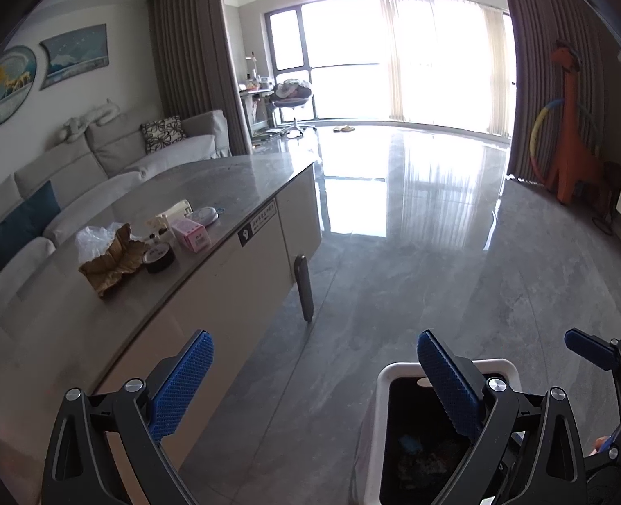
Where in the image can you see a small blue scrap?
(410, 444)

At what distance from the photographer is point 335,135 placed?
113.22 inches

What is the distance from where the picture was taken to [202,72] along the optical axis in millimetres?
1776

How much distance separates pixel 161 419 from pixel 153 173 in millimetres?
1740

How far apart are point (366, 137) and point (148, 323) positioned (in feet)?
9.424

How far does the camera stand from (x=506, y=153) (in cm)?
209.8

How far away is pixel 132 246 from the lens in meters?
0.337

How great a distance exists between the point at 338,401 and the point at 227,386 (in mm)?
262

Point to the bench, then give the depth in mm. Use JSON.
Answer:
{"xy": [214, 187], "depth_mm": 532}

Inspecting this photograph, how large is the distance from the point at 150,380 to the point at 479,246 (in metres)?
1.102

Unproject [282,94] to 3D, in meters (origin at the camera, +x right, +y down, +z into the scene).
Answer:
(-0.384, -2.149, 2.925)

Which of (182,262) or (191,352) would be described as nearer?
(191,352)

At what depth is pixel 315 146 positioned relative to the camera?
248.0 cm

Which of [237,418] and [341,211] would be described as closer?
[237,418]

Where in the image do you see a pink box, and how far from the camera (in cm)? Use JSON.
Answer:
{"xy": [191, 235], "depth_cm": 30.2}

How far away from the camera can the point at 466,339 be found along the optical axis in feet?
1.849

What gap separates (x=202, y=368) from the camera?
0.295 ft

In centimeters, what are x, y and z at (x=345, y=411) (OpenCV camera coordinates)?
(7.7, 35.2, 47.9)

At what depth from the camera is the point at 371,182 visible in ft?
4.950
